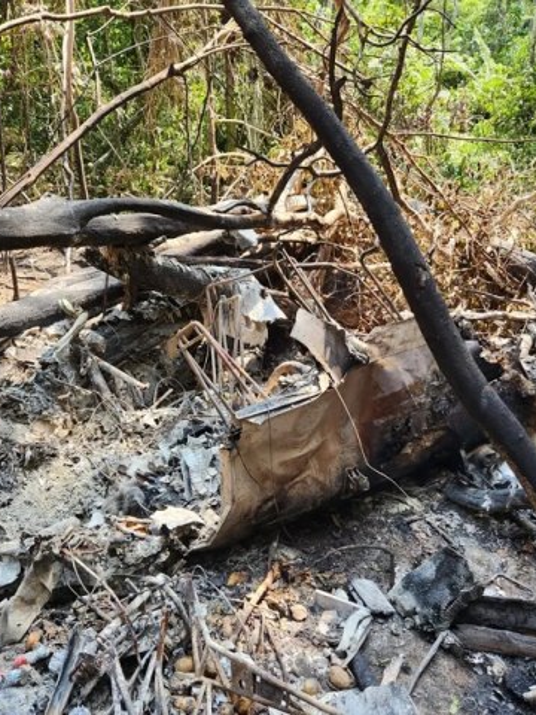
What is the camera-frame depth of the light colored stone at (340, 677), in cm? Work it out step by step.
Edges: (327, 677), (353, 677)
Real size across the line of sight ≈ 9.2 cm
Size in pixels = 353 - 327 = 26 px
Focal length ≈ 610 px
Depth = focal length × real size / size in pixels = 610 × 9.2 / 26 = 215.8 cm
